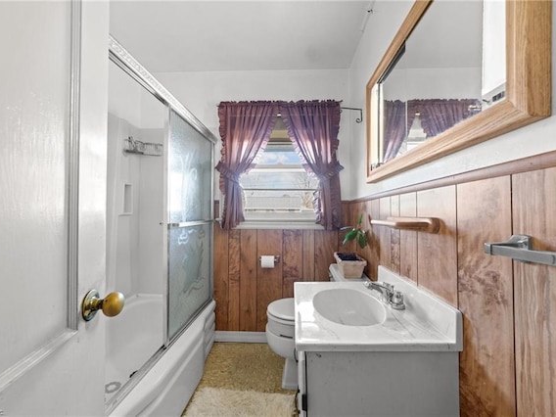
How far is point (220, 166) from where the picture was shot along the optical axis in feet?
6.99

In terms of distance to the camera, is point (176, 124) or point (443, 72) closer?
point (443, 72)

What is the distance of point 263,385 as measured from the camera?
1.62 m

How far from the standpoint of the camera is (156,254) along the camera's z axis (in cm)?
222

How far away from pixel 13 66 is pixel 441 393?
4.10 ft

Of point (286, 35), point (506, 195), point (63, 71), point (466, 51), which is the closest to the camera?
point (63, 71)

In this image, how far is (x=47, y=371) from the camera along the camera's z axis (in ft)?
1.42

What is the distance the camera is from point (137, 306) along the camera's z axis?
2.07 meters

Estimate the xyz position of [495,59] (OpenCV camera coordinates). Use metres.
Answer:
(0.54, -0.37, 0.61)

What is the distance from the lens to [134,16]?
1.69 m

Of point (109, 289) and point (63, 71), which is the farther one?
point (109, 289)

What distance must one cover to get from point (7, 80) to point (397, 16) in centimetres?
148

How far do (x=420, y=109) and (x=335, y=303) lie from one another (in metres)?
0.96

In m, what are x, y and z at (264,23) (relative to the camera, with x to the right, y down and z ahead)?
(-0.09, -1.28, 1.71)

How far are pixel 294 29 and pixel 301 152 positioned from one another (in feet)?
2.86

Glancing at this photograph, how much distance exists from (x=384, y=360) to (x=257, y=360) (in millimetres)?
1399

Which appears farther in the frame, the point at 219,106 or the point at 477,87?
the point at 219,106

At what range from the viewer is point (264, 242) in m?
2.17

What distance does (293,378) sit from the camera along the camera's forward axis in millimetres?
1606

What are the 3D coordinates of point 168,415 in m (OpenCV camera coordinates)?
(-0.54, 1.02, 1.24)

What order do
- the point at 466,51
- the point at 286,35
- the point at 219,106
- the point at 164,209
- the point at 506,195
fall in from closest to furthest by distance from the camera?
the point at 506,195 < the point at 466,51 < the point at 164,209 < the point at 286,35 < the point at 219,106

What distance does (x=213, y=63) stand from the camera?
85.1 inches

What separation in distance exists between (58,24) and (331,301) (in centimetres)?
130
